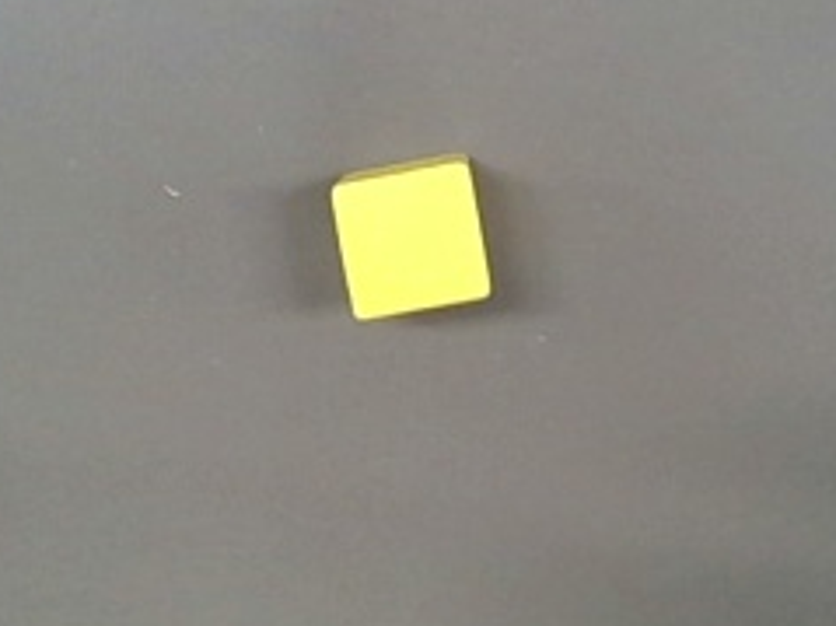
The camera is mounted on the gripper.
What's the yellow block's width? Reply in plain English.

roughly 4.9 centimetres

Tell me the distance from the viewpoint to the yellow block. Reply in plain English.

The depth is 47.8 centimetres.

